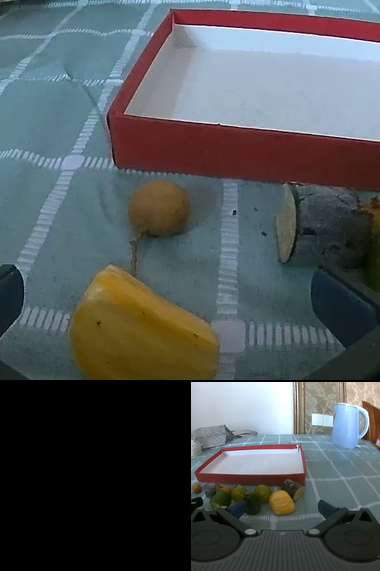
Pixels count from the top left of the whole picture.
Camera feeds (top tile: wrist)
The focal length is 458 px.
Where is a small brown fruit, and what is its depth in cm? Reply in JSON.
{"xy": [159, 209], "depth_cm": 20.1}
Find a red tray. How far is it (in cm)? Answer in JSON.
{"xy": [343, 161], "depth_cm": 22.2}
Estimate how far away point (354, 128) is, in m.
0.280
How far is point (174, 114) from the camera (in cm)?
29.6
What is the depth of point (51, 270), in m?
0.193
